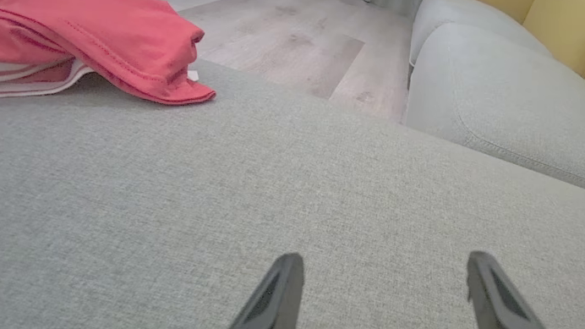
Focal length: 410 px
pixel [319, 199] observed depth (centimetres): 27.8
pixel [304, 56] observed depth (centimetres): 186.6
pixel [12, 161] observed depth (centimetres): 26.6
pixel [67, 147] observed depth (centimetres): 28.4
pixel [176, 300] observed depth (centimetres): 19.7
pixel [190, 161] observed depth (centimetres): 29.1
